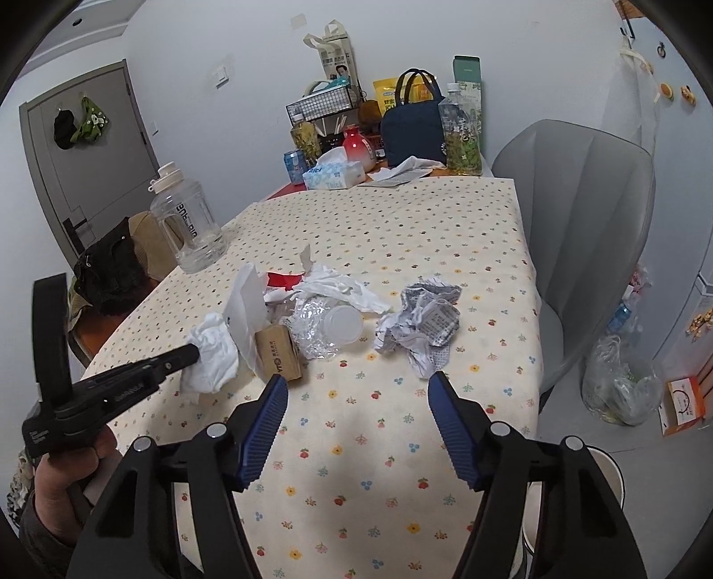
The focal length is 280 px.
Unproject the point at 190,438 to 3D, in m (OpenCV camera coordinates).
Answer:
(-0.160, 0.128, 0.207)

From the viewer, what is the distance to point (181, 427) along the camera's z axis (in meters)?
0.22

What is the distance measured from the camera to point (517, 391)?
0.18 metres

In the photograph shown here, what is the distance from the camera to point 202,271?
0.48m

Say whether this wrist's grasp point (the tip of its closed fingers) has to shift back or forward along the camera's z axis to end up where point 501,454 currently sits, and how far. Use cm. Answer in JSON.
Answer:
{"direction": "back", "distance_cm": 6.7}

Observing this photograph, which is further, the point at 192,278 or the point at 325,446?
the point at 192,278

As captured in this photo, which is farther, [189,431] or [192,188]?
[192,188]

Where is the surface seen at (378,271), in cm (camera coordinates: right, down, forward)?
(2.7, -4.3, 33.7)

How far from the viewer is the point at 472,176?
0.56 metres

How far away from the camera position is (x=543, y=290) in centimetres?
61.6

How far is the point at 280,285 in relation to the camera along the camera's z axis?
1.177 ft

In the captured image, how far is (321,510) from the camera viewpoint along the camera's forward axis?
147 millimetres

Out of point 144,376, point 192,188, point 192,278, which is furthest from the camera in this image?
point 192,278

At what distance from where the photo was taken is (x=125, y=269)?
586 millimetres

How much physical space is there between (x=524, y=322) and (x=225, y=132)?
149.0 centimetres

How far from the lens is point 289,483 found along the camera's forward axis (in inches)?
6.53

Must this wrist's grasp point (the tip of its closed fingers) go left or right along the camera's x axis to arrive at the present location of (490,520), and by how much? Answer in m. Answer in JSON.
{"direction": "right", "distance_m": 0.029}

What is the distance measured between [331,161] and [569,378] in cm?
113.8

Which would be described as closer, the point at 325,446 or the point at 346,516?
the point at 346,516

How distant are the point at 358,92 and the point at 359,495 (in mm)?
1119

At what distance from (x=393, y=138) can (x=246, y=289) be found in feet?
2.07

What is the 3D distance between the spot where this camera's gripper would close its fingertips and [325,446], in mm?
92

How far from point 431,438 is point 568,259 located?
59.5 cm

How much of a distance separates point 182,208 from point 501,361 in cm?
54.9

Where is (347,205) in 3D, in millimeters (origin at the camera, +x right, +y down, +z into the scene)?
(-18, -208, 541)

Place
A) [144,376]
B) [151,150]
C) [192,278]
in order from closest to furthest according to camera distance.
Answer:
[144,376] < [192,278] < [151,150]

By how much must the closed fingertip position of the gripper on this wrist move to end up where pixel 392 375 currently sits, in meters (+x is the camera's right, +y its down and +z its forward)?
(0.029, 0.022, 0.092)
